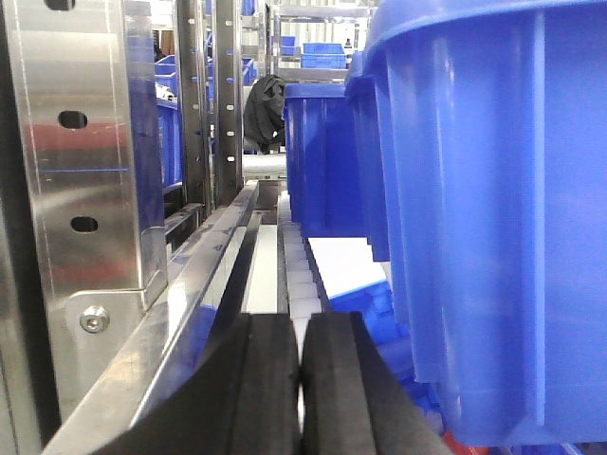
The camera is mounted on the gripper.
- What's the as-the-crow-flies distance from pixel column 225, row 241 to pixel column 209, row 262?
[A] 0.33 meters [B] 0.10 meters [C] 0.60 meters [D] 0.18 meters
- [B] 0.10 meters
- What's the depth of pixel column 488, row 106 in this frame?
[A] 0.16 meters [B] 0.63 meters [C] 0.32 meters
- [A] 0.16 meters
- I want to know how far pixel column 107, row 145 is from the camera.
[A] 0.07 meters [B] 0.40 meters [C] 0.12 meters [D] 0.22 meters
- [D] 0.22 meters
